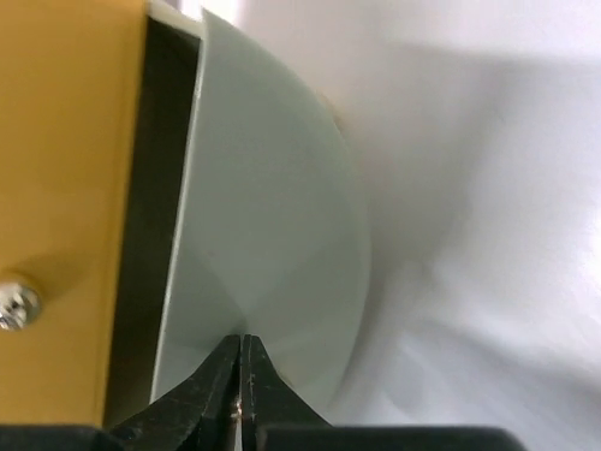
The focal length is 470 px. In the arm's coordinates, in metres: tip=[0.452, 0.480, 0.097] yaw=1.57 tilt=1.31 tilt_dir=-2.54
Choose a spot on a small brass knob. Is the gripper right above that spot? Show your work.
Small brass knob: pixel (10, 303)
Spot straight below the gripper: (241, 345)
Error right in the picture ≈ -0.058 m
Error up in the picture ≈ 0.013 m
Picture right, in the arm's axes = (cos(yaw), sin(yaw)) = (cos(1.57), sin(1.57)) = (0.001, 1.000)
Picture up, in the arm's axes = (-sin(yaw), cos(yaw)) = (-1.000, 0.001)
Move = error right · picture right + error up · picture up = -0.058 · (0.001, 1.000) + 0.013 · (-1.000, 0.001) = (-0.013, -0.058) m
Goal = tip + move = (0.452, 0.480) + (-0.013, -0.058) = (0.439, 0.422) m
Distance to move = √((-0.013)² + (-0.058)²) = 0.059 m
Lined up (within 0.02 m)? 0.059 ≥ 0.02, so no
